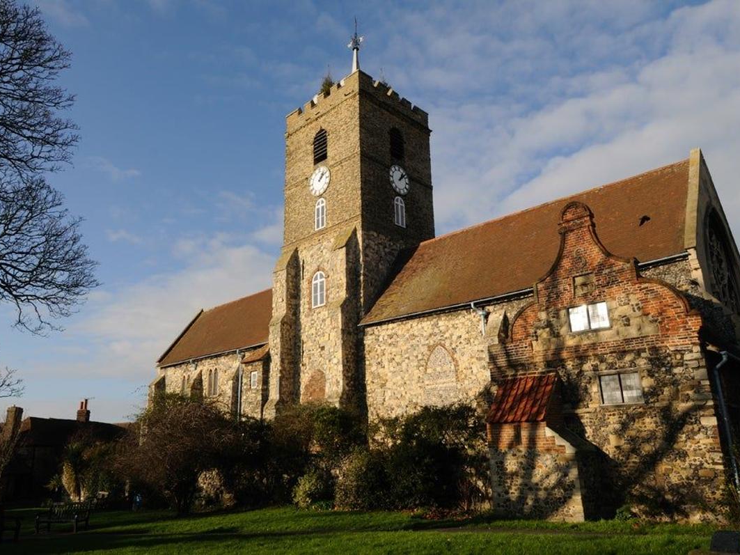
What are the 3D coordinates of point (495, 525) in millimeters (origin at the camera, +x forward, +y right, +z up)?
(13307, 2899, -5744)

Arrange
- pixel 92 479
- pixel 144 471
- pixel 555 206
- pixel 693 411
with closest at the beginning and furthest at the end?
pixel 693 411 → pixel 144 471 → pixel 555 206 → pixel 92 479

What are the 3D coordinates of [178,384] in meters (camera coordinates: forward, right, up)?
(33.49, -11.39, -6.36)

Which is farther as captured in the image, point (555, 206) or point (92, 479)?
point (92, 479)

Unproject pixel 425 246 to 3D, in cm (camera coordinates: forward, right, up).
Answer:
(2641, 256, 142)

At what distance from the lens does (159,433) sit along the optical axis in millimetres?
19074

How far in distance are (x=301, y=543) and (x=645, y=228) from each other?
1352 centimetres

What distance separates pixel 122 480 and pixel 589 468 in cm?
2199

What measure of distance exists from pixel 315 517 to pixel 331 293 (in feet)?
35.5

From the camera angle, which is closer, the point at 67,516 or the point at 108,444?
the point at 67,516

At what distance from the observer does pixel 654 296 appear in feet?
45.3

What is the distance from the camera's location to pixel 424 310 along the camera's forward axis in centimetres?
2091

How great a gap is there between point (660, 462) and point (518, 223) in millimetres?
11796

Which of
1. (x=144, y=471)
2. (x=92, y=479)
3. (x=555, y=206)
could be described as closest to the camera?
(x=144, y=471)

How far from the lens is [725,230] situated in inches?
757

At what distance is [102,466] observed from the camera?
91.2ft

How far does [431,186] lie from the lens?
100 ft

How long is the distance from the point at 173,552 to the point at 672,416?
37.0 ft

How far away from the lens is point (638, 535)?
10.4 m

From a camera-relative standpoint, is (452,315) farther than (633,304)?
Yes

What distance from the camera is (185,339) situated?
36.8 meters

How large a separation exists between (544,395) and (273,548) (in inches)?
289

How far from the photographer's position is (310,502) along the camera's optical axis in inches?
749
